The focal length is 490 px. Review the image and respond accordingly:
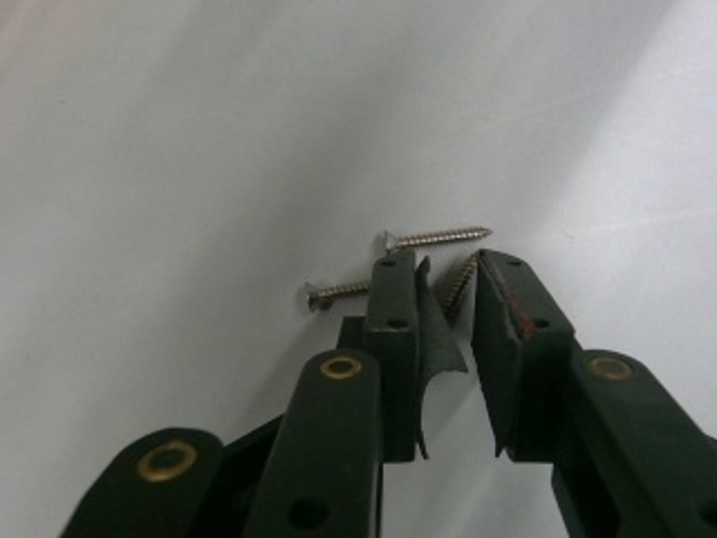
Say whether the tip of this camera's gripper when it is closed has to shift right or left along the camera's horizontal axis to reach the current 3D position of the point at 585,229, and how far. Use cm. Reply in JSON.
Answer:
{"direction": "right", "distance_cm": 3.3}

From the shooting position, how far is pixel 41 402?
0.391 feet

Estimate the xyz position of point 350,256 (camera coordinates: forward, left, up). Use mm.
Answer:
(113, 2, 3)

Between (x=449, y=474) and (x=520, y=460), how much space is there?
0.119 ft

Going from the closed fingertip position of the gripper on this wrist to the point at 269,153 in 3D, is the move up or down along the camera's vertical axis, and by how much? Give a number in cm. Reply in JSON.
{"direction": "up", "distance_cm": 3.5}

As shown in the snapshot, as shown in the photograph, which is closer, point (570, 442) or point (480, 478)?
point (570, 442)

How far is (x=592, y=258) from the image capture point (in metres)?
0.107

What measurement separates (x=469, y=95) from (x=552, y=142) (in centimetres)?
2.2

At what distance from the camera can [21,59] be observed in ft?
0.405

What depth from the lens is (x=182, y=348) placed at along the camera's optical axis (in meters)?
0.116

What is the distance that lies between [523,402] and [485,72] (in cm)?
7.7

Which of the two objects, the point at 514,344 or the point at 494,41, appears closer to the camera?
the point at 514,344

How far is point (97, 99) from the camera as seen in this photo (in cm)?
12.1

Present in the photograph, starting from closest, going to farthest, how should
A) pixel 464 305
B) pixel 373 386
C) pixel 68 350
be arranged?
1. pixel 373 386
2. pixel 464 305
3. pixel 68 350

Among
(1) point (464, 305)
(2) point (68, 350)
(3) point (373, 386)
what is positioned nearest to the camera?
(3) point (373, 386)

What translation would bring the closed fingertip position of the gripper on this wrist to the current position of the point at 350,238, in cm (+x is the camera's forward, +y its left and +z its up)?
(0.1, 2.1, 1.5)

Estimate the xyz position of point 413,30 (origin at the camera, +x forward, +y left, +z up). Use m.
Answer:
(0.114, -0.013, 0.056)

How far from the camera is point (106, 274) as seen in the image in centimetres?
11.9

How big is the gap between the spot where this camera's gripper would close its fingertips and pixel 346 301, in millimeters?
22

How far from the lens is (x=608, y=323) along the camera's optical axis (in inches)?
4.17

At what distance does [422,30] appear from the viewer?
11.3cm

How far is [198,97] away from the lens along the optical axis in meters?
0.118

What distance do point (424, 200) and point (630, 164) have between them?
0.048 m

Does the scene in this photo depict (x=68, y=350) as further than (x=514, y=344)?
Yes

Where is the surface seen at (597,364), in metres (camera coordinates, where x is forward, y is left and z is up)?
(0.068, -0.035, -0.014)

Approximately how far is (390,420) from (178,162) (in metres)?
0.080

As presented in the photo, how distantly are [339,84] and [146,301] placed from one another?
0.068m
